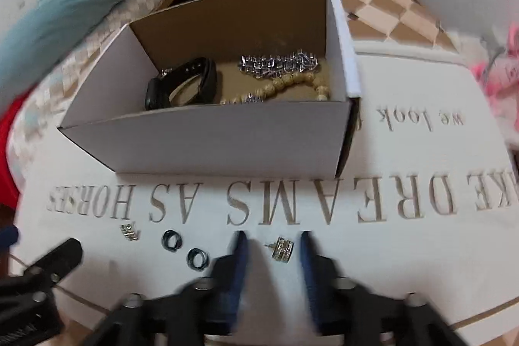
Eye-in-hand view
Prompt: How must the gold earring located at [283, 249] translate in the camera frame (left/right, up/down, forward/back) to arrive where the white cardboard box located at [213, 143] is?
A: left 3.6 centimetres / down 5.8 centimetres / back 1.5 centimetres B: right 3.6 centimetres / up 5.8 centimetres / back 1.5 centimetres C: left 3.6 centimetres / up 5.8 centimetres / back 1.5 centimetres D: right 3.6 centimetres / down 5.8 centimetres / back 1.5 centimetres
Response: C

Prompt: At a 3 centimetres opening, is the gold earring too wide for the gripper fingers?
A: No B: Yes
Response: A

